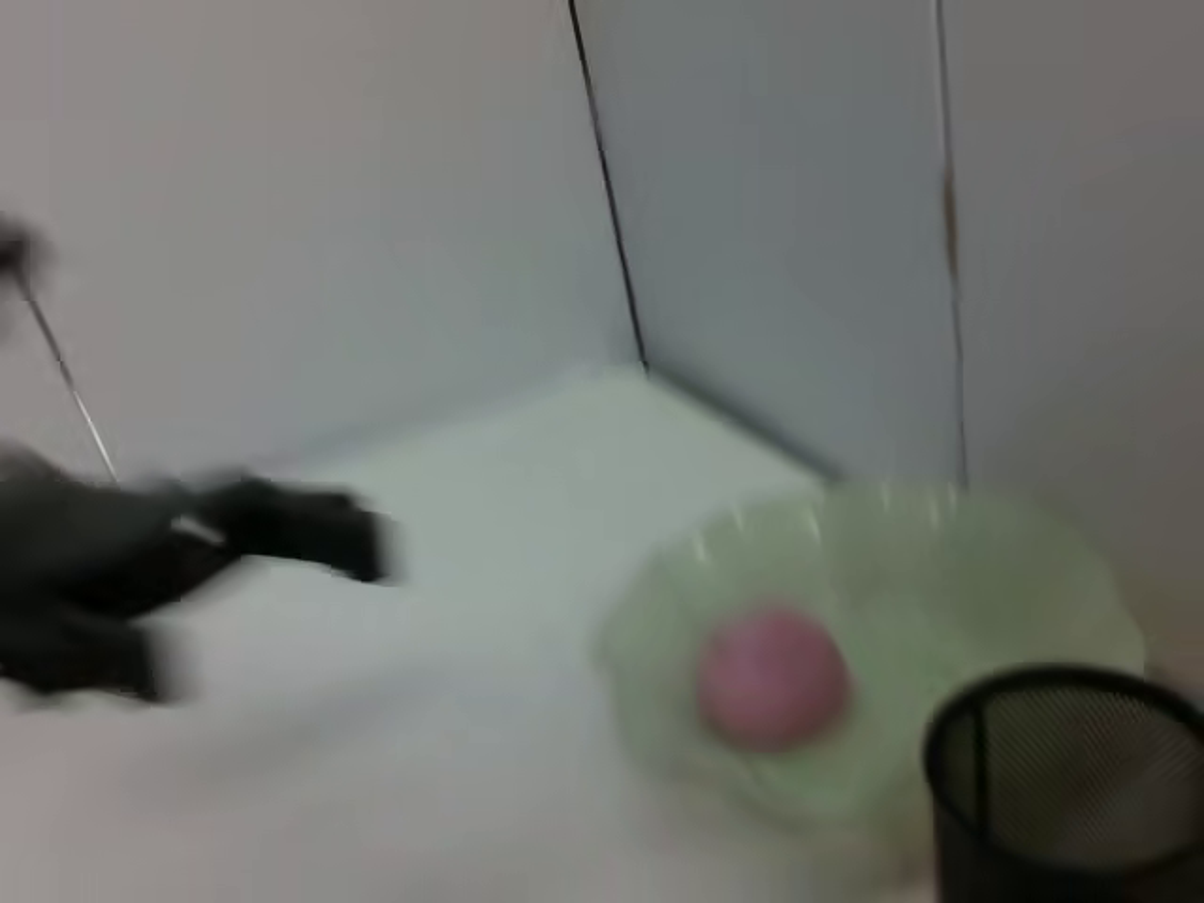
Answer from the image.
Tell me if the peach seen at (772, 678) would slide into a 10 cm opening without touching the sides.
yes
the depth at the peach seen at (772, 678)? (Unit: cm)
47.2 cm
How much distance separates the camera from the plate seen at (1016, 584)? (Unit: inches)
19.8 in
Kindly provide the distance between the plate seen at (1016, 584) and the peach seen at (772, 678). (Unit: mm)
122 mm
